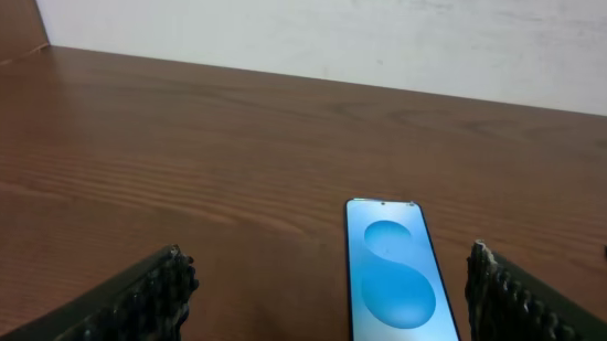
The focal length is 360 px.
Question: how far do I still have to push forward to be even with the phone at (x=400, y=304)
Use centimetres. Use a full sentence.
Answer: Looking down the gripper's axis, the fingertips are behind the phone at (x=400, y=304) by 11.2 centimetres.

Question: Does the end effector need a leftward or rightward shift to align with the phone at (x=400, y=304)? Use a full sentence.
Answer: To reach the phone at (x=400, y=304), the hand has to go right.

